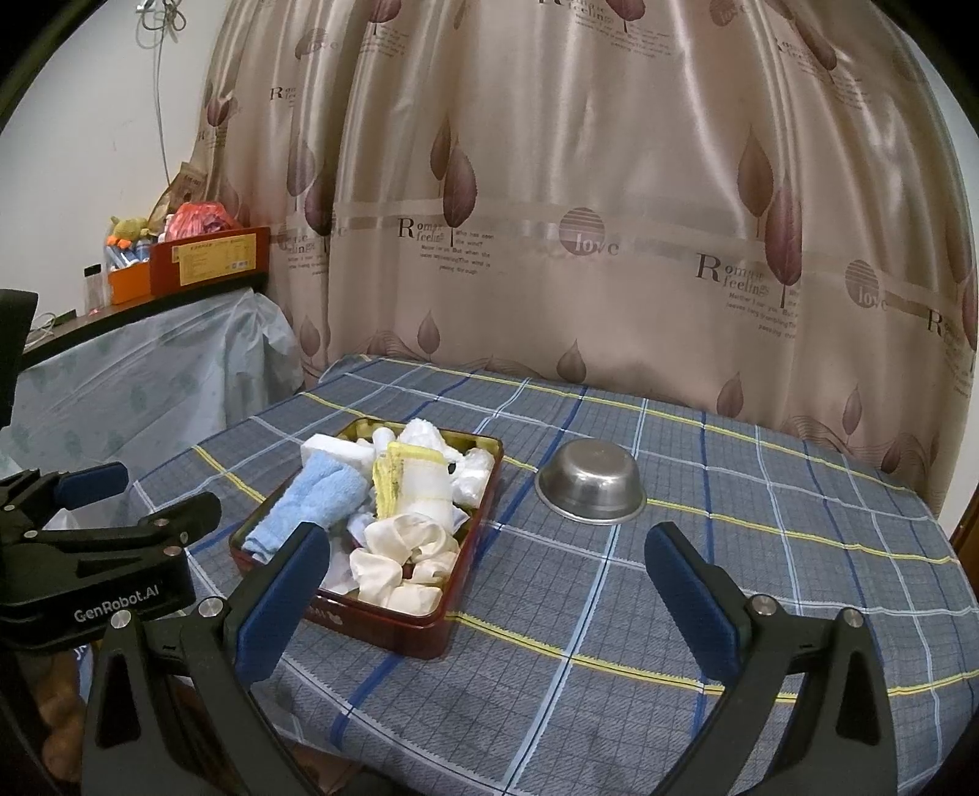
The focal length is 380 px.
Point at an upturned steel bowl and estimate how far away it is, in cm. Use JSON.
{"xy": [590, 480], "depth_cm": 35.9}
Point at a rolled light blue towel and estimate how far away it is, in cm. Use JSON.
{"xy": [312, 499], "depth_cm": 26.4}
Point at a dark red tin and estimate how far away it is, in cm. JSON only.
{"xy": [391, 630], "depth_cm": 20.1}
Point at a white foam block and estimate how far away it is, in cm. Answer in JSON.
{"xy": [336, 453], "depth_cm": 31.1}
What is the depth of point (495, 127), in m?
0.483
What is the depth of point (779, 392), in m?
0.480
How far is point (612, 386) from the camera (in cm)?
60.4
